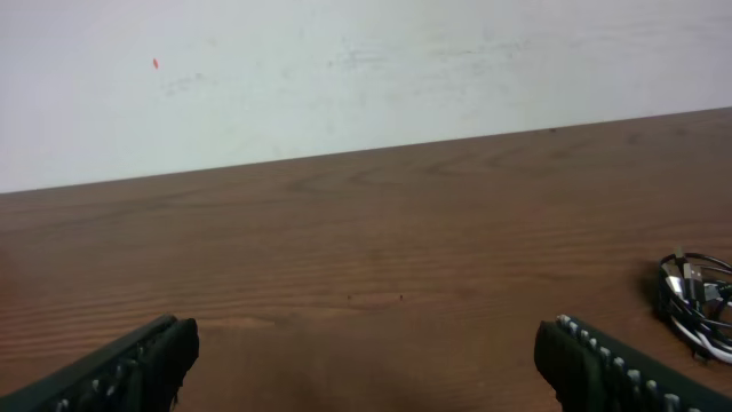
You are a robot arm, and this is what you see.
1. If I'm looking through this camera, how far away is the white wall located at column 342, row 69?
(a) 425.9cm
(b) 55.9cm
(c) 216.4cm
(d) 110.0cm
b
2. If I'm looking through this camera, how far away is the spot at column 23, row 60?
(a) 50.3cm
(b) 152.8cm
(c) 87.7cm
a
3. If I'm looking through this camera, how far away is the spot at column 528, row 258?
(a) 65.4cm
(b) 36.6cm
b
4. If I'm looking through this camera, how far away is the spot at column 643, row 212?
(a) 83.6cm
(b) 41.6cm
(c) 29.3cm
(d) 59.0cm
b
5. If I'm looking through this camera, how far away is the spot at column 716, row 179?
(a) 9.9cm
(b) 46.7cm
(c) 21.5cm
b
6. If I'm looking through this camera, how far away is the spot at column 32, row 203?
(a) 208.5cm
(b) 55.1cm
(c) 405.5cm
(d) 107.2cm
b
